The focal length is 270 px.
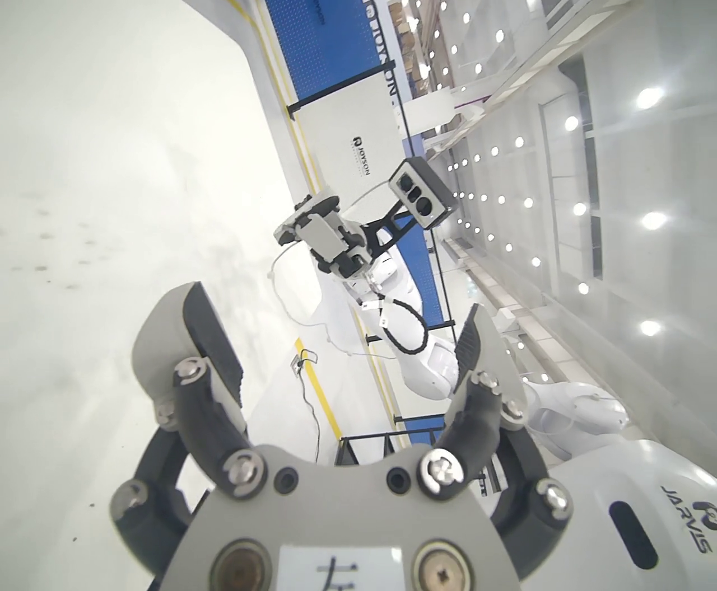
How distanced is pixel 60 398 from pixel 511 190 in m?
7.884

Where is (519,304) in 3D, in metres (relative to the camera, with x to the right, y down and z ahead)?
(4.421, 0.225, 6.801)

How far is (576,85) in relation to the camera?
433.0cm

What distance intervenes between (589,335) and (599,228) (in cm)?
209.2

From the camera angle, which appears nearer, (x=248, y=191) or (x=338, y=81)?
(x=248, y=191)

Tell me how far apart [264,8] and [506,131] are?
19.340 feet

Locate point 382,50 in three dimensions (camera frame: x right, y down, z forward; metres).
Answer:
(0.325, -2.302, 2.403)

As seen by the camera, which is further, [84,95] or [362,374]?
[362,374]

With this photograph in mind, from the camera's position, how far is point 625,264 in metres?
4.266

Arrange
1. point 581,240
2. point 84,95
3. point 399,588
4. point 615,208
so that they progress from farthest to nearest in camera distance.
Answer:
1. point 581,240
2. point 615,208
3. point 84,95
4. point 399,588

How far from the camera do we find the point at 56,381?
0.168 meters

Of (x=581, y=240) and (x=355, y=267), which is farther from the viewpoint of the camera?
(x=581, y=240)

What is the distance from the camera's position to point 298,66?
252.3 cm

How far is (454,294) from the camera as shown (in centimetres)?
674.6

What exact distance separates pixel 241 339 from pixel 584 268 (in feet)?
22.398

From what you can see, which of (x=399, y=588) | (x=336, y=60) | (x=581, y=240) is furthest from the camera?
(x=581, y=240)

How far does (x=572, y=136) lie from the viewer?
4.672 metres

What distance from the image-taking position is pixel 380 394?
3989 mm

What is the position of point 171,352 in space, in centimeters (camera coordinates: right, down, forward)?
(-5.2, 1.7, 7.7)

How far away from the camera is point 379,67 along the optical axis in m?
2.438

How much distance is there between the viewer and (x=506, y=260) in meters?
7.163

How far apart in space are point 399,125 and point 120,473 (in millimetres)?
3098

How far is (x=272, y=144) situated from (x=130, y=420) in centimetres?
57.6
